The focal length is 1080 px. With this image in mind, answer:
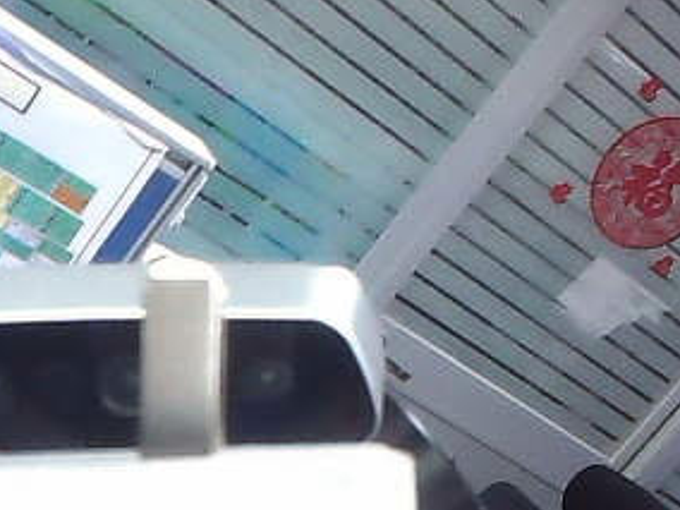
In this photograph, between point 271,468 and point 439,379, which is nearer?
point 271,468

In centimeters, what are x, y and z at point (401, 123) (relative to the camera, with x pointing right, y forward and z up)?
(6.7, 120.5, 14.6)

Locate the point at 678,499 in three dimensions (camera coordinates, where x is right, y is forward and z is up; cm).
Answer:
(44.9, 149.4, -32.5)

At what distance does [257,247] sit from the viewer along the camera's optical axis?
122.6 cm

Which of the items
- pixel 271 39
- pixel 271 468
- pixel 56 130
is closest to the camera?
pixel 271 468

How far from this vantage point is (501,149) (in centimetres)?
124.3

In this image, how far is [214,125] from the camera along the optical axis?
45.58 inches

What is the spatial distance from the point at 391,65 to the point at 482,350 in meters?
0.388

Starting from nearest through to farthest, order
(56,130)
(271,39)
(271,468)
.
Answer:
(271,468)
(56,130)
(271,39)

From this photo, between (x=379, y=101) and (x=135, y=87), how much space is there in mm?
265

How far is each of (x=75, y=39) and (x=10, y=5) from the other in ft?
0.232

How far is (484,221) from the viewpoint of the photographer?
127.6cm

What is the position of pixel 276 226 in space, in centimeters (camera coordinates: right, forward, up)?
(-7.2, 122.1, 3.2)

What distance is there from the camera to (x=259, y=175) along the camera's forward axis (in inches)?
46.94

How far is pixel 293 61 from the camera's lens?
3.775 ft

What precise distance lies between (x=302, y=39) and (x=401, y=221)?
244 mm

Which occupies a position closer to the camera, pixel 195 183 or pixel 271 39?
pixel 195 183

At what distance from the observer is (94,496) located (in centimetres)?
7.4

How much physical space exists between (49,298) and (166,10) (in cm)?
97.6

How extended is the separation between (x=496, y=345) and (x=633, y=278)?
0.602 feet

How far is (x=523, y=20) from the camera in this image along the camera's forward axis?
1186 millimetres

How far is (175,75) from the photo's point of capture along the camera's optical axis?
3.701 feet
